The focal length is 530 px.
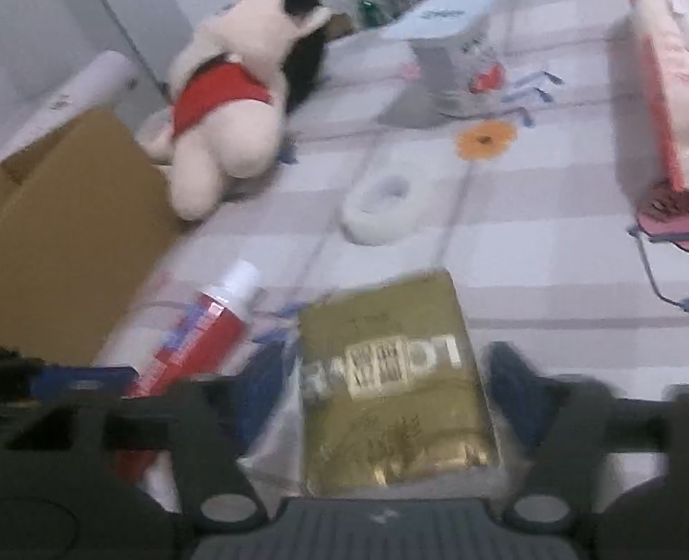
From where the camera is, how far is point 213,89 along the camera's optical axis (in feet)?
1.16

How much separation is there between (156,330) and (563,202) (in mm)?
250

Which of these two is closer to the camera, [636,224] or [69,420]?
[69,420]

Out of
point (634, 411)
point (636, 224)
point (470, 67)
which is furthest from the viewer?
point (470, 67)

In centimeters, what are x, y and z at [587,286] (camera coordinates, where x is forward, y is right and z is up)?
(20.6, 10.2, -0.4)

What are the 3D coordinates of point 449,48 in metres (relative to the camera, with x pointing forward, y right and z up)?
(0.276, 0.058, 0.132)

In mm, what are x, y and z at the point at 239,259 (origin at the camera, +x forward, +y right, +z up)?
(323, -66, 13)

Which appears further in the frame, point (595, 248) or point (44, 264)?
point (44, 264)

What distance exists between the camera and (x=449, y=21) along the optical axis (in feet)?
0.92

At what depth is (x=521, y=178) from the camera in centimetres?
26.3

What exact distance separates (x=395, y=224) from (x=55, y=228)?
222 millimetres

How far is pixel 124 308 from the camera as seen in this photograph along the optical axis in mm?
347

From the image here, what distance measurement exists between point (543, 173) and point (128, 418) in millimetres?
238

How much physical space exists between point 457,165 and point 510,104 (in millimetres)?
61

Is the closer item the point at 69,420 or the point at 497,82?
the point at 69,420

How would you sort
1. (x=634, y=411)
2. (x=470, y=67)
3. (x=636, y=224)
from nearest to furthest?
(x=634, y=411) → (x=636, y=224) → (x=470, y=67)

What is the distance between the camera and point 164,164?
1.328ft

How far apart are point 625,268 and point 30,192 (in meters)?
0.34

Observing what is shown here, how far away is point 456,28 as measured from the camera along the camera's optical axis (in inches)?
10.69

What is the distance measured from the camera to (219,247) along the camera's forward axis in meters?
0.34

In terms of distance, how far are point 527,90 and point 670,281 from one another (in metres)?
0.17

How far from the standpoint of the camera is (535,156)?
0.877ft

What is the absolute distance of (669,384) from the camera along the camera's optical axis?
158 millimetres
